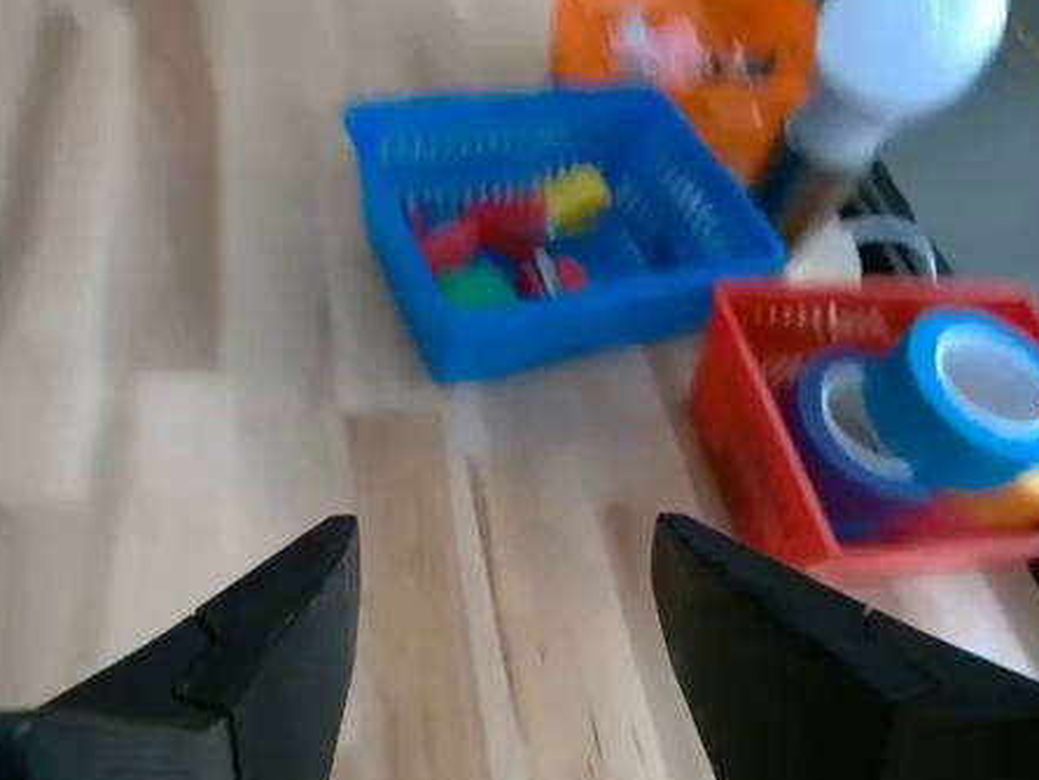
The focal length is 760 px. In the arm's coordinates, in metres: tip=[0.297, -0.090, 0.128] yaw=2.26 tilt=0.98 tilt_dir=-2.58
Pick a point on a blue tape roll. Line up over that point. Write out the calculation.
Blue tape roll: at (974, 412)
Where the gripper would land: (392, 748)
Error right in the picture ≈ 0.176 m
Error up in the picture ≈ 0.093 m
Picture right, in the arm's axes = (cos(yaw), sin(yaw)) = (cos(2.26), sin(2.26)) = (-0.636, 0.772)
Picture up, in the arm's axes = (-sin(yaw), cos(yaw)) = (-0.772, -0.636)
Move = error right × picture right + error up × picture up = 0.176 × (-0.636, 0.772) + 0.093 × (-0.772, -0.636) = (-0.184, 0.077) m
Goal = tip + move = (0.297, -0.090) + (-0.184, 0.077) = (0.113, -0.013) m
Length of the move = √((-0.184)² + 0.077²) = 0.199 m
Lined up already (within 0.02 m)? 0.199 ≥ 0.02, so no
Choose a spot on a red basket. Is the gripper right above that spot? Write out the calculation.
Red basket: at (776, 323)
Where the gripper would land: (392, 748)
Error right in the picture ≈ 0.143 m
Error up in the picture ≈ 0.156 m
Picture right, in the arm's axes = (cos(yaw), sin(yaw)) = (cos(2.26), sin(2.26)) = (-0.636, 0.772)
Picture up, in the arm's axes = (-sin(yaw), cos(yaw)) = (-0.772, -0.636)
Move = error right × picture right + error up × picture up = 0.143 × (-0.636, 0.772) + 0.156 × (-0.772, -0.636) = (-0.211, 0.011) m
Goal = tip + move = (0.297, -0.090) + (-0.211, 0.011) = (0.086, -0.079) m
Length of the move = √((-0.211)² + 0.011²) = 0.211 m
Lined up (within 0.02 m)? 0.211 ≥ 0.02, so no
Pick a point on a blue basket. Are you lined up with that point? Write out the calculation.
Blue basket: at (456, 148)
Where the gripper would land: (392, 748)
Error right in the picture ≈ 0.012 m
Error up in the picture ≈ 0.234 m
Picture right, in the arm's axes = (cos(yaw), sin(yaw)) = (cos(2.26), sin(2.26)) = (-0.636, 0.772)
Picture up, in the arm's axes = (-sin(yaw), cos(yaw)) = (-0.772, -0.636)
Move = error right × picture right + error up × picture up = 0.012 × (-0.636, 0.772) + 0.234 × (-0.772, -0.636) = (-0.188, -0.140) m
Goal = tip + move = (0.297, -0.090) + (-0.188, -0.140) = (0.109, -0.230) m
Length of the move = √((-0.188)² + (-0.140)²) = 0.234 m
Lined up (within 0.02 m)? 0.234 ≥ 0.02, so no
